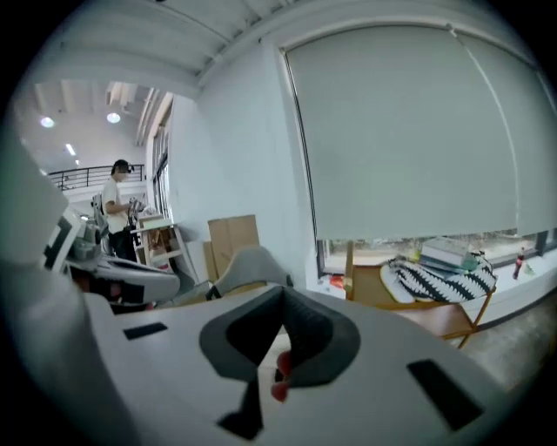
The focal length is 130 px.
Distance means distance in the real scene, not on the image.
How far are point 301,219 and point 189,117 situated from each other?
2.141 m

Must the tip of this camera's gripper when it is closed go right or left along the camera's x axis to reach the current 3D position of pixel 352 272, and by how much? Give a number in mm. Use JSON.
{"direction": "right", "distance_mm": 249}

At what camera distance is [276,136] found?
749mm

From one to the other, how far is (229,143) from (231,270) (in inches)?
41.47

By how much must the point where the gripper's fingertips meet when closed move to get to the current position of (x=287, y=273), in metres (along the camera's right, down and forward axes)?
(0.048, 0.271, 0.698)

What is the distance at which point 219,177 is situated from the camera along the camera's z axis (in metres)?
1.129

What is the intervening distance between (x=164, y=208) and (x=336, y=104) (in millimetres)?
4680

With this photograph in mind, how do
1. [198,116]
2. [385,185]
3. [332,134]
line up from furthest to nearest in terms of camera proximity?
1. [198,116]
2. [332,134]
3. [385,185]

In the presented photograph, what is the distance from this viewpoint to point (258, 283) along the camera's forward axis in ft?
3.406

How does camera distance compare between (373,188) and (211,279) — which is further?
(211,279)

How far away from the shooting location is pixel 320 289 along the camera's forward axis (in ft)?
2.959

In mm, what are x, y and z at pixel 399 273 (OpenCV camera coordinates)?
(489, 209, 411)

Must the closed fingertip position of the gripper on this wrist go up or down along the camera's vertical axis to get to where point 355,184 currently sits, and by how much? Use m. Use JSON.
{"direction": "up", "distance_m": 0.300}

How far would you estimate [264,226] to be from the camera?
3.139ft

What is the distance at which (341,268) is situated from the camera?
3.310 feet

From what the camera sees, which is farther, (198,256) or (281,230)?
(198,256)

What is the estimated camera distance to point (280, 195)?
84.0 cm

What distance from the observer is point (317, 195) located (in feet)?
2.994

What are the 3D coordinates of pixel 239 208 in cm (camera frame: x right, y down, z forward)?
(-34.3, -11.3, 105.4)

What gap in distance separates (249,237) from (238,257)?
7.15 inches

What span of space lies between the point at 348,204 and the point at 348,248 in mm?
343

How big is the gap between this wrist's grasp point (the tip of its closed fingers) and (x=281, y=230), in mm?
780

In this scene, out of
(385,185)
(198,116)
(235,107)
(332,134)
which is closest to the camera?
(385,185)

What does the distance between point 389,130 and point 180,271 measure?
2996mm

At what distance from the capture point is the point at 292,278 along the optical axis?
0.864 meters

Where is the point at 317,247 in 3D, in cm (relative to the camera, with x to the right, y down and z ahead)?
(28.6, 20.3, 101.2)

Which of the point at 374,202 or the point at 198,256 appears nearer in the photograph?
the point at 374,202
